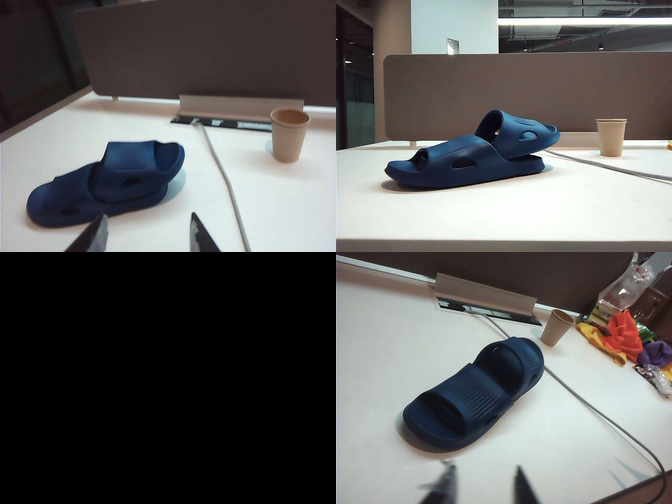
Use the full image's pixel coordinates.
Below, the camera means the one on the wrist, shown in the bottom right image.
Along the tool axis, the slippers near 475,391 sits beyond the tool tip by 10 inches.
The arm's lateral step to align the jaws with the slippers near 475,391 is 2 inches left.
